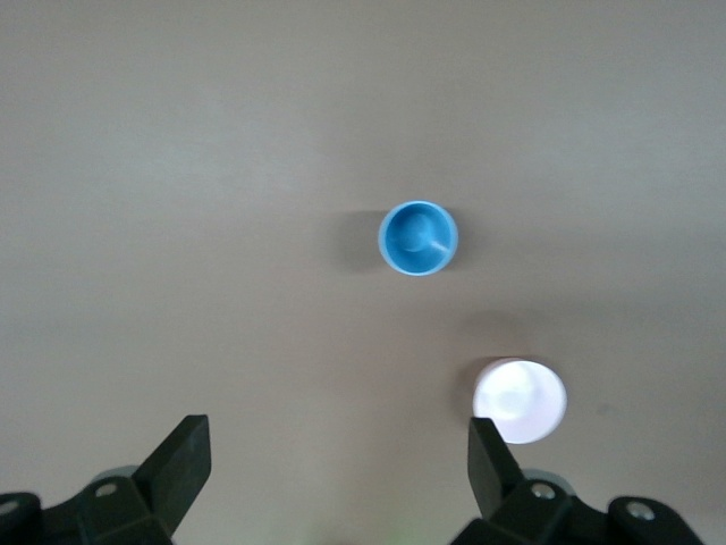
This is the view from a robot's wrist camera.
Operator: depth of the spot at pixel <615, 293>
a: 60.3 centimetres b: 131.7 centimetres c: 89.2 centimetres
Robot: a
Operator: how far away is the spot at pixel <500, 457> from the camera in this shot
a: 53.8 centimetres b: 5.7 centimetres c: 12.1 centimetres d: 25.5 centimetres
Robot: c
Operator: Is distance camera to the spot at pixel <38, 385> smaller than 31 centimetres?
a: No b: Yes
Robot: a
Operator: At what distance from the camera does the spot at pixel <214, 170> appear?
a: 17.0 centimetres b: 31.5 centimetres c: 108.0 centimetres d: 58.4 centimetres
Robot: d
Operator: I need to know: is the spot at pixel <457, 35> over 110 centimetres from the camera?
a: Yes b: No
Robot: b
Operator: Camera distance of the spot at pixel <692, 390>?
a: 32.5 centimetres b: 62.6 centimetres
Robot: b
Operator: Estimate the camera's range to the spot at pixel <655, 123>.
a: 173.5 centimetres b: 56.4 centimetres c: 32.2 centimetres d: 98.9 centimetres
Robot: b
